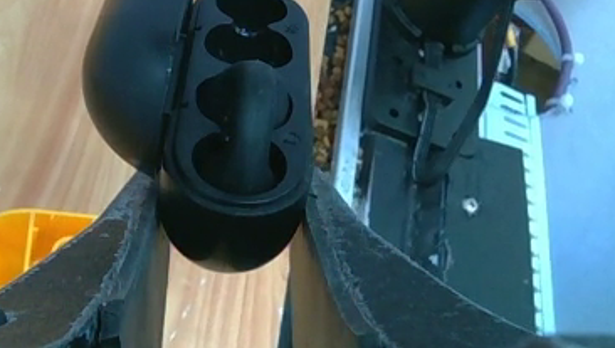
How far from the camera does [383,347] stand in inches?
2.59

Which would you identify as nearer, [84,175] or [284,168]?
[284,168]

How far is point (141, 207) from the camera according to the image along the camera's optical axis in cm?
11.4

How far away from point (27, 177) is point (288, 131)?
0.232 metres

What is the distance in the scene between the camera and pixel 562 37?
1.666ft

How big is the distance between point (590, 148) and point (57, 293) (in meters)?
0.446

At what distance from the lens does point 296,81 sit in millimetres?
128

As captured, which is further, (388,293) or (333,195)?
(333,195)

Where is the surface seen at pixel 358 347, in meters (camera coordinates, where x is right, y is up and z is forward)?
(0.005, -0.016, 0.071)

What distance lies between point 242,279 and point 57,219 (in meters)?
0.098

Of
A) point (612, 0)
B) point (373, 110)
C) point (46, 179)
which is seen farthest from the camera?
point (612, 0)

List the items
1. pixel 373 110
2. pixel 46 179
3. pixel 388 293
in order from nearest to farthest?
pixel 388 293
pixel 46 179
pixel 373 110

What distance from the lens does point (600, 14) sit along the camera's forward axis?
1.836 feet

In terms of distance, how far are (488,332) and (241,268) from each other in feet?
0.154

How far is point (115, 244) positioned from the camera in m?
0.099

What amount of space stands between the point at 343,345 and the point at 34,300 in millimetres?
34

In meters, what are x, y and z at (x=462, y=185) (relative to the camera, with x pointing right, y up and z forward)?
(0.084, -0.005, 0.411)

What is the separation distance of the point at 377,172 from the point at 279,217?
294mm

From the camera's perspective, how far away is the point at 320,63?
421mm

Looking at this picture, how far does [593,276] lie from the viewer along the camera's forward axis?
0.425 meters

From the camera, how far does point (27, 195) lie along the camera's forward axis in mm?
312

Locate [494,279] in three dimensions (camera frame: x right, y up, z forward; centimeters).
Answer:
(9.5, -5.3, 39.1)

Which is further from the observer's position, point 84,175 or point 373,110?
point 373,110
